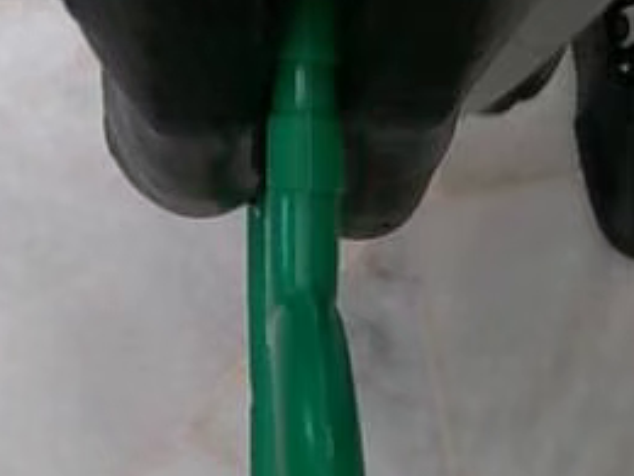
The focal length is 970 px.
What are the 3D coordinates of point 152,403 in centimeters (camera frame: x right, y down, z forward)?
(-10.3, 10.4, 60.1)

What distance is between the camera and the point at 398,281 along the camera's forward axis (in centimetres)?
61.7

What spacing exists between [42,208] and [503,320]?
297 millimetres

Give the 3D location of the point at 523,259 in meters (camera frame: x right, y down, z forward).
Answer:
(0.131, 0.015, 0.628)

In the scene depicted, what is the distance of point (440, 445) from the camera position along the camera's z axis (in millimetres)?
612

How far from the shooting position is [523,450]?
61.5cm

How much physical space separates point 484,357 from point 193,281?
0.19 m

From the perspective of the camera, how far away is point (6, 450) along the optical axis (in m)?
0.59

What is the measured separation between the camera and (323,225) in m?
0.07

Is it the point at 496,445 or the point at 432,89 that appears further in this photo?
the point at 496,445

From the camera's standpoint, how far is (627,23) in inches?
23.42

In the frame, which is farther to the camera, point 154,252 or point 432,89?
point 154,252

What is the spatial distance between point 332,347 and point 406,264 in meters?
0.55

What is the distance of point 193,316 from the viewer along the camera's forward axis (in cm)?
60.5

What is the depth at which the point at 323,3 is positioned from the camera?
0.224 feet

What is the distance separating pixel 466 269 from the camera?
623 mm

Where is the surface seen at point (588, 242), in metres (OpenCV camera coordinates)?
(0.173, 0.004, 0.633)

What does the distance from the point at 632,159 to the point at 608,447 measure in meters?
0.18
